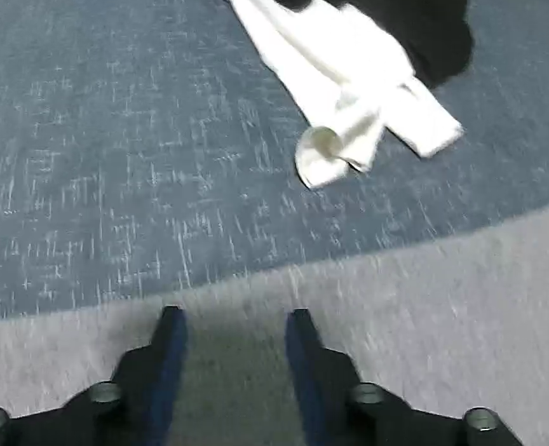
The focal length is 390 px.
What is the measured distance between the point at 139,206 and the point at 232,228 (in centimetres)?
4.7

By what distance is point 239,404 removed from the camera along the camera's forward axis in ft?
0.488

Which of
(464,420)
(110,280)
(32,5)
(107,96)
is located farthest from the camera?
(32,5)

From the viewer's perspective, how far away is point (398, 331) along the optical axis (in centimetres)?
17.2

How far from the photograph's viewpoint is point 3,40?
0.225 metres

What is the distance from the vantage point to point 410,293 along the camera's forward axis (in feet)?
0.604

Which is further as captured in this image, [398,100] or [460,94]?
[460,94]

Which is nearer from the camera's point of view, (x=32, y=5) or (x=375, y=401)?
(x=375, y=401)

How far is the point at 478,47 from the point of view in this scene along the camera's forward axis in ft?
1.129

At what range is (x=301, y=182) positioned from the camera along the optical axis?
208 mm

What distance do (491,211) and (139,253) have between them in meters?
0.216

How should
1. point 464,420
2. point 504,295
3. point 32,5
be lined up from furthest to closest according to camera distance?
point 32,5 → point 504,295 → point 464,420

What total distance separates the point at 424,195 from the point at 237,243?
0.118m

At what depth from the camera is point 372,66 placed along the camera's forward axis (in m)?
0.250

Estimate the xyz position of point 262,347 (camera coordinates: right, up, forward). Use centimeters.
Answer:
(-0.5, -5.3, 16.3)

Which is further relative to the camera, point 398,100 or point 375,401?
point 398,100

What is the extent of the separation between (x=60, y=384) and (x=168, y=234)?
0.281 ft

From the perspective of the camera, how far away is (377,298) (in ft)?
0.599

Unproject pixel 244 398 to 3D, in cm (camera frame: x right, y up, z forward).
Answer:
(-1.1, -7.2, 15.0)

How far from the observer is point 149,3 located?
0.266 meters

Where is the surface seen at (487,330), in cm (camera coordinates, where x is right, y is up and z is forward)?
(11.1, -5.5, 17.6)

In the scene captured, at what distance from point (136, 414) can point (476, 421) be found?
0.242 feet

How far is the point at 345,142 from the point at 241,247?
83mm
